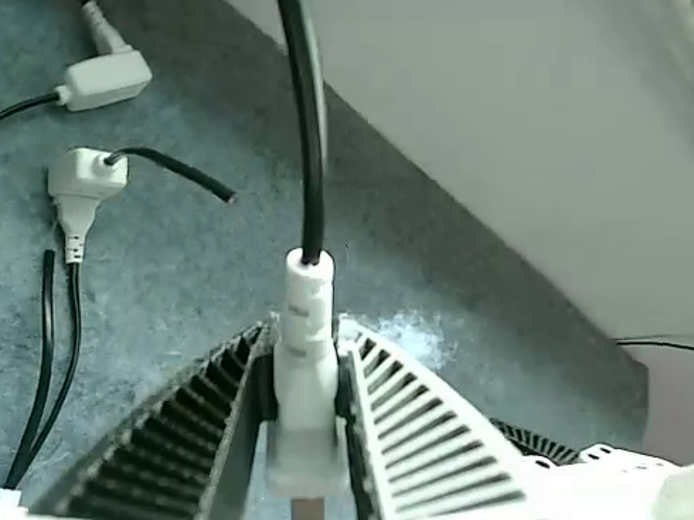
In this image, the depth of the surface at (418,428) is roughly 10.2 centimetres.
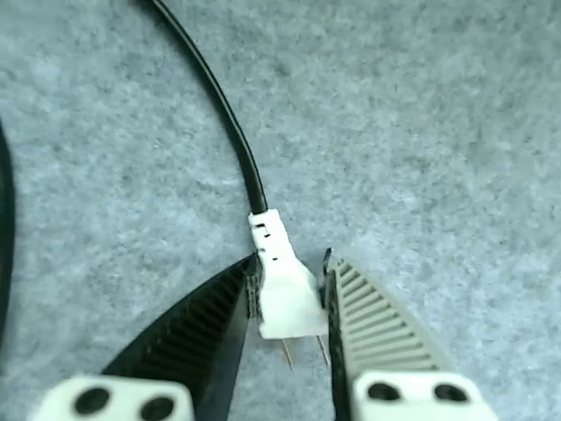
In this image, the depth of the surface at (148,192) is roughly 12.5 centimetres.
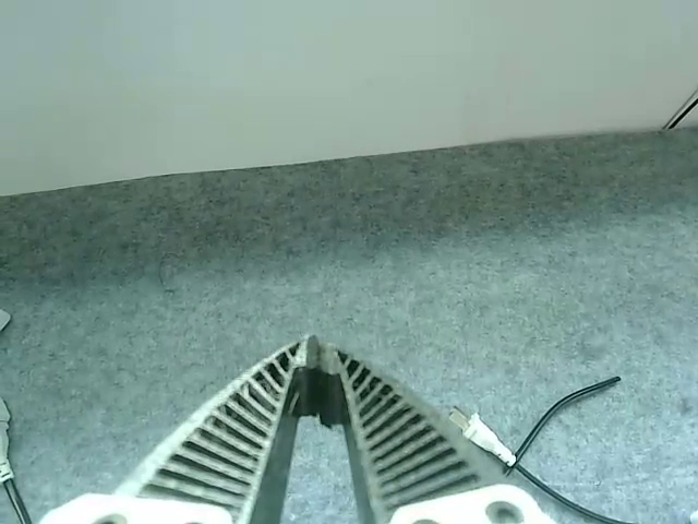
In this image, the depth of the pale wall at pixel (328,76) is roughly 38.8 centimetres.
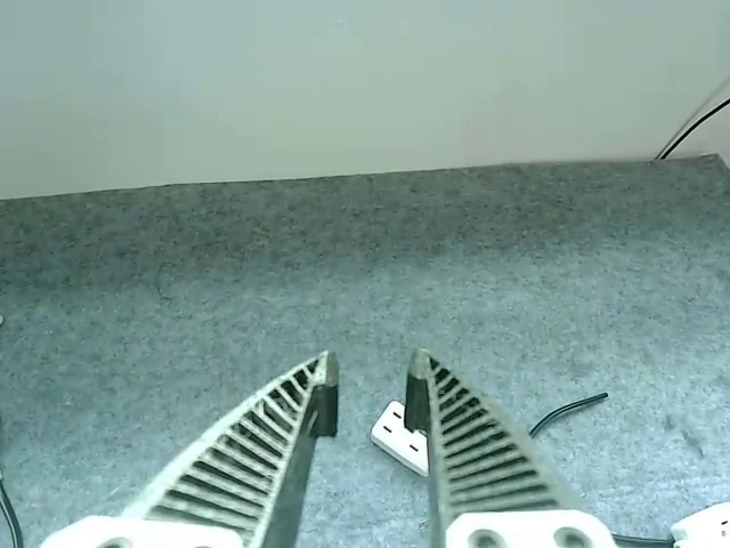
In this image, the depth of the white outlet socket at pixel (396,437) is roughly 35.2 centimetres.
